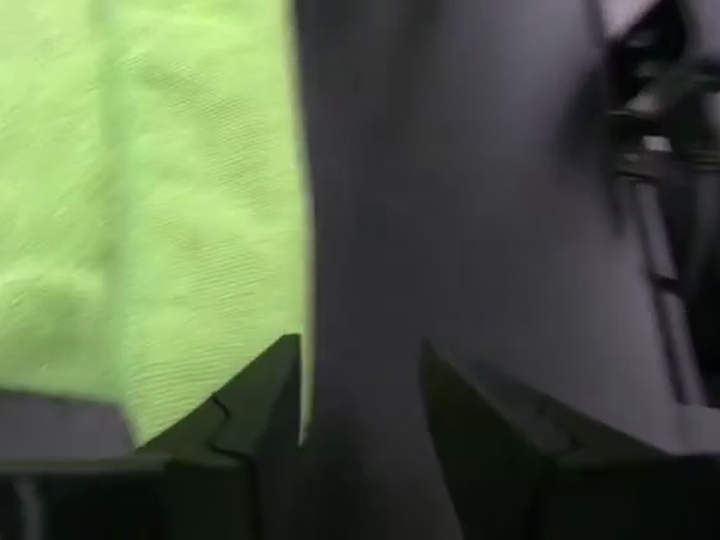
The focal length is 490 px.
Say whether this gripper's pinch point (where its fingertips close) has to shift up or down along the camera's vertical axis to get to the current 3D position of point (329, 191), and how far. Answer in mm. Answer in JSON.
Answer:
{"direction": "up", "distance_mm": 49}

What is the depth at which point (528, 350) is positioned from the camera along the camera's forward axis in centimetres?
17.3

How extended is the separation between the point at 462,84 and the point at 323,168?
90 millimetres

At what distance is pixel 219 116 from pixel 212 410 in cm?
13.2

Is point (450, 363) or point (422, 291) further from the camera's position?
point (422, 291)

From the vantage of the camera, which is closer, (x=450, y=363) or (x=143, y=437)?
(x=450, y=363)

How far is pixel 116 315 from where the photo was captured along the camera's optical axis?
5.33 inches

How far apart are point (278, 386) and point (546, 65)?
0.776 feet

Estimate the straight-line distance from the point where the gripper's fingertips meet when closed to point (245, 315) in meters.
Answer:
0.051

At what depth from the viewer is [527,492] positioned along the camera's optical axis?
65mm

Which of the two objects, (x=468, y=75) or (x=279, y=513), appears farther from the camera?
(x=468, y=75)

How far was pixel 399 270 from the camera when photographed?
0.566 feet

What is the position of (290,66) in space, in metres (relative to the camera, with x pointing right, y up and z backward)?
(-0.029, 0.082, -0.195)

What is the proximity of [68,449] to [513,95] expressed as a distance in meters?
0.227

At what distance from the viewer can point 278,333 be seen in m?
0.146

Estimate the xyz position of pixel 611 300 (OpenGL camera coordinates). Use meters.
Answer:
(0.096, -0.012, -0.196)

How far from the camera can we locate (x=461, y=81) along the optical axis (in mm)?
229

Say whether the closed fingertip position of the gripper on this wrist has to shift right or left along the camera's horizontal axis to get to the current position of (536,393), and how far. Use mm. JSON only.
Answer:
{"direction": "right", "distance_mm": 27}

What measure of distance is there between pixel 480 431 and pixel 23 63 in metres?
0.191

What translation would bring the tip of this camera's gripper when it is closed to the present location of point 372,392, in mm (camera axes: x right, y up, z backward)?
(3, -17, -40)

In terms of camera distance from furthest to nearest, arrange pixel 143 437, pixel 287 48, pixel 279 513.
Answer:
1. pixel 287 48
2. pixel 143 437
3. pixel 279 513

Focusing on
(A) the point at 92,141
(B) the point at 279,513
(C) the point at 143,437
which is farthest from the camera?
(A) the point at 92,141

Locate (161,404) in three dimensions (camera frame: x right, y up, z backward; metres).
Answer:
(-0.054, -0.036, -0.127)

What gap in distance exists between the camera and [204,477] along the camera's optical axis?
42mm

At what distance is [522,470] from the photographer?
0.066 meters

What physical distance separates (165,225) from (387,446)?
0.313ft

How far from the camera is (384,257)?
173mm
